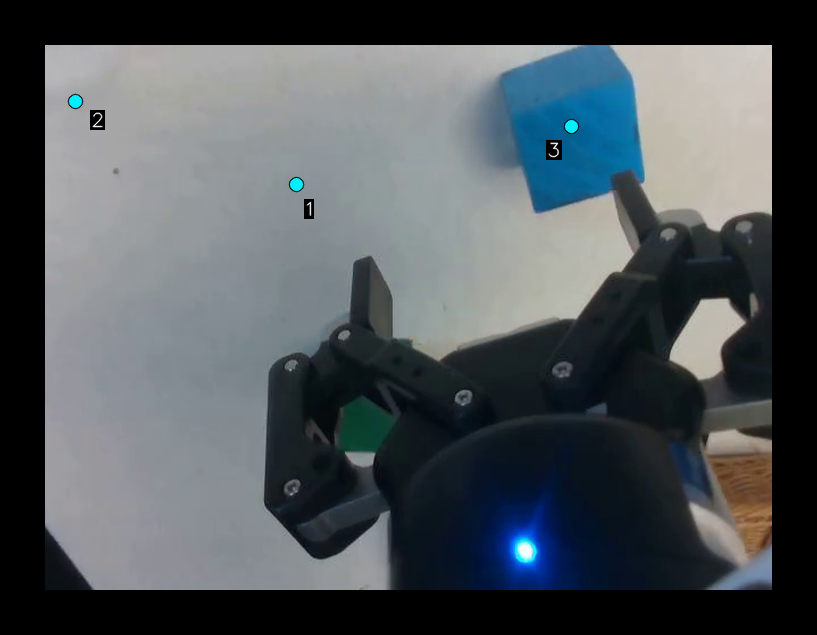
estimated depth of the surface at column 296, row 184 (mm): 358
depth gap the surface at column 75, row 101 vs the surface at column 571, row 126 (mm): 49
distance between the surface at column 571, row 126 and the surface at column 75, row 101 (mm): 233
